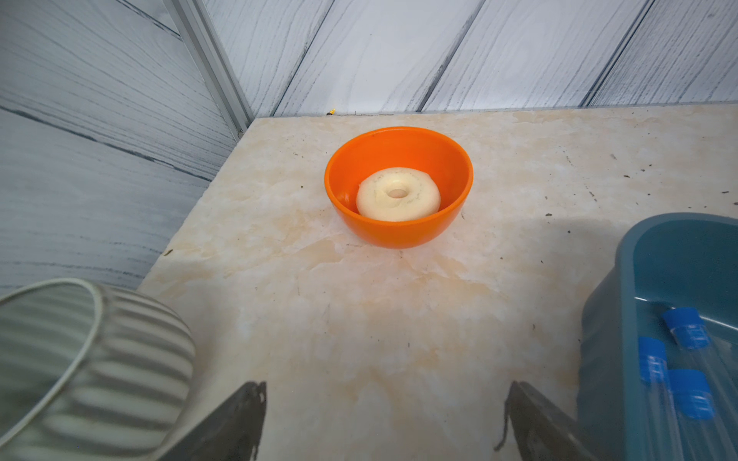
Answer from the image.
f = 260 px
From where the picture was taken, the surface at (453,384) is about 15.7 centimeters away.
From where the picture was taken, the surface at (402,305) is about 18.7 centimeters away.
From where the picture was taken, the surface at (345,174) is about 21.2 centimeters away.
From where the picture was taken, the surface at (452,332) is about 17.5 centimeters away.
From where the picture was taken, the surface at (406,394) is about 15.4 centimeters away.
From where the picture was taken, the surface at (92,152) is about 23.6 centimeters away.
